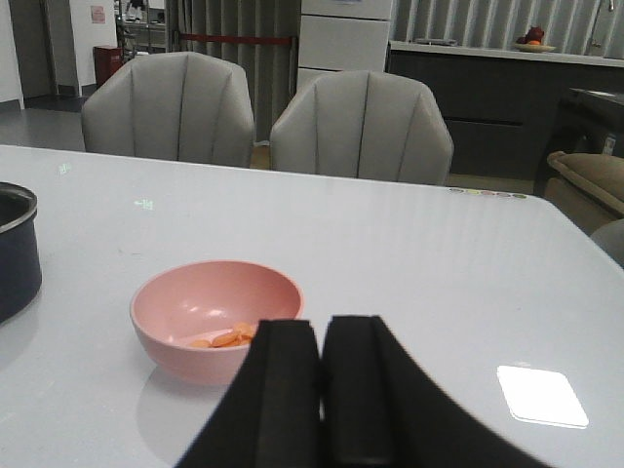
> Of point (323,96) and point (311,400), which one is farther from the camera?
Point (323,96).
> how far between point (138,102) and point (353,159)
Around 0.63 m.
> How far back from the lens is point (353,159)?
Around 1.36 m.
